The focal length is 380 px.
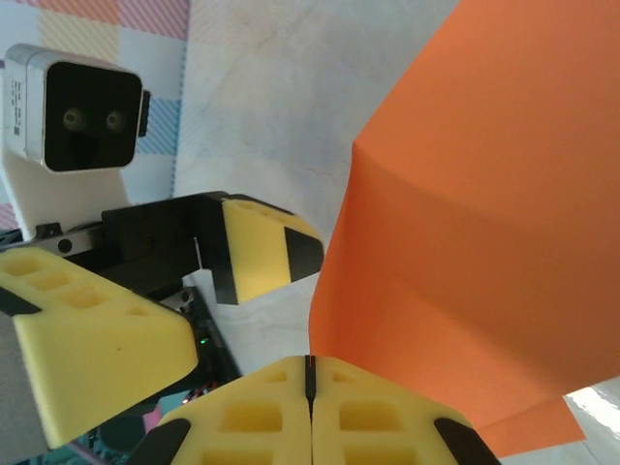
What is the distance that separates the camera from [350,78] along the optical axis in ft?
0.724

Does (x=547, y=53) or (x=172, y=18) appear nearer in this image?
(x=547, y=53)

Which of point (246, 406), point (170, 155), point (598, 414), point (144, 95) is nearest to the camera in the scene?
point (246, 406)

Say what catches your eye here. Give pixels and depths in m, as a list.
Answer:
- sheet (484, 223): 0.151 m

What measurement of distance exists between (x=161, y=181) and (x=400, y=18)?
49.3 cm

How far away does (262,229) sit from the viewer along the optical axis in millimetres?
193

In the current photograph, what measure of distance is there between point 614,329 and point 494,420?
2.30 inches

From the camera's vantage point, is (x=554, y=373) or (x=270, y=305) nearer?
(x=554, y=373)

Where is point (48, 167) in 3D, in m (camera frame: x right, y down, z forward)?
(-0.096, -0.025, 0.141)

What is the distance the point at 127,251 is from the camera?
0.567ft

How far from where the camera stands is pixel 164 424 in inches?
2.44

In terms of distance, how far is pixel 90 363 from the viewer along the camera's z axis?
9.0 cm

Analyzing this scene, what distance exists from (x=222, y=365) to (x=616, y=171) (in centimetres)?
38.1

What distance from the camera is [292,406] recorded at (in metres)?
0.067

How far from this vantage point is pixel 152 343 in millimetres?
95

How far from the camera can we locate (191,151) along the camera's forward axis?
1.617 feet

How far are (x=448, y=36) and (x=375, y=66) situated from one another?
1.82 inches

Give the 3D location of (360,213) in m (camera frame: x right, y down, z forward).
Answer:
(0.029, -0.011, 0.202)
